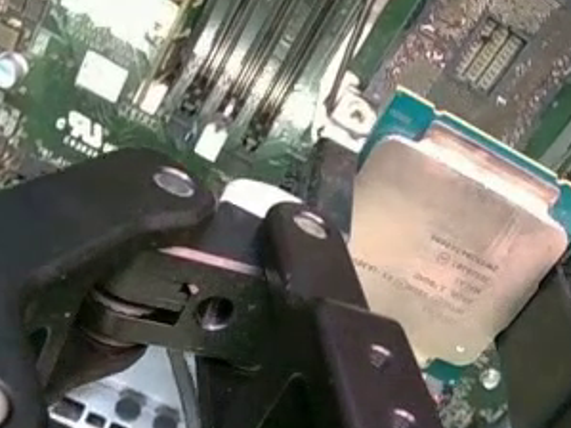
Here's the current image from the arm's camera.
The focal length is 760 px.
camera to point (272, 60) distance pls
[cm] 23.0 cm
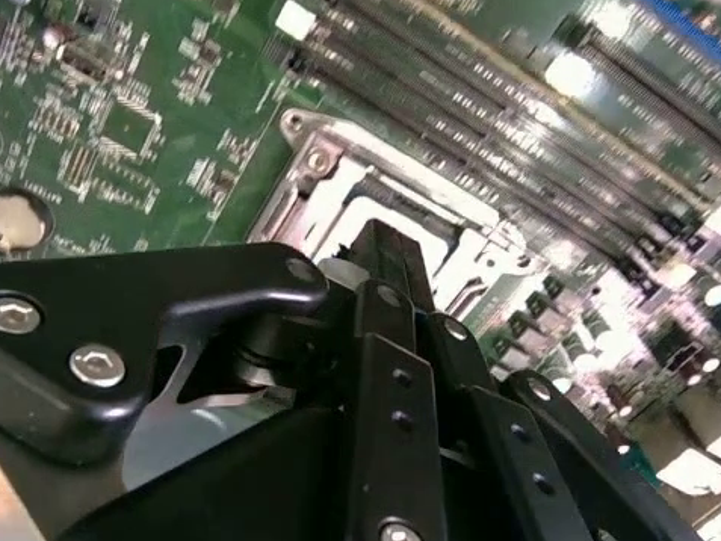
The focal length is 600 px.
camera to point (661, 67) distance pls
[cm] 18.7 cm
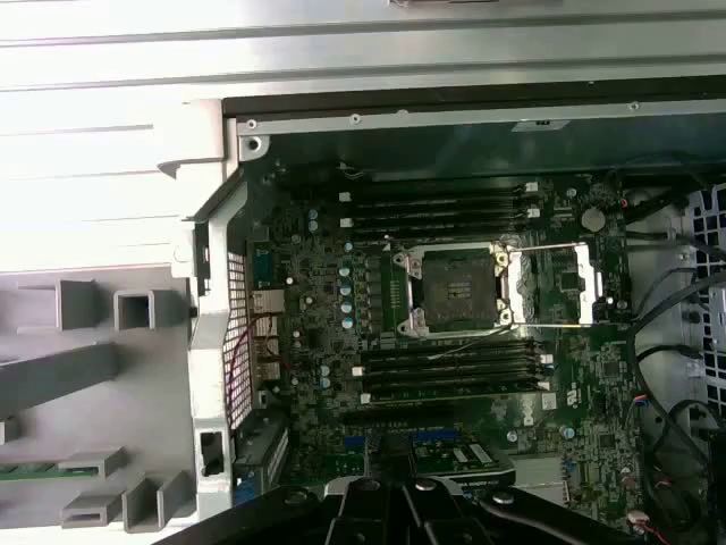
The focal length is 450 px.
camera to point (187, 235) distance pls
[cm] 22.7 cm
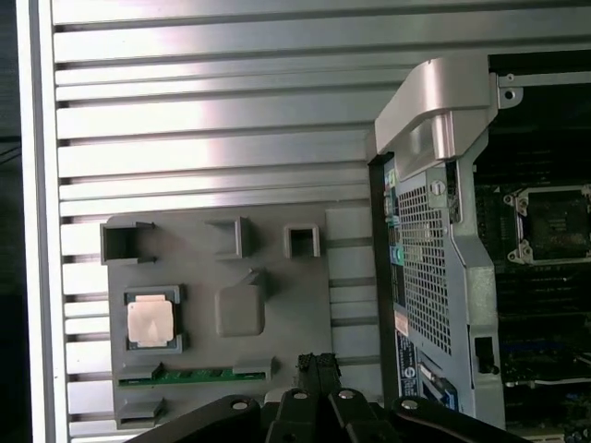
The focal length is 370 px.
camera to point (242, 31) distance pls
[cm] 37.7 cm
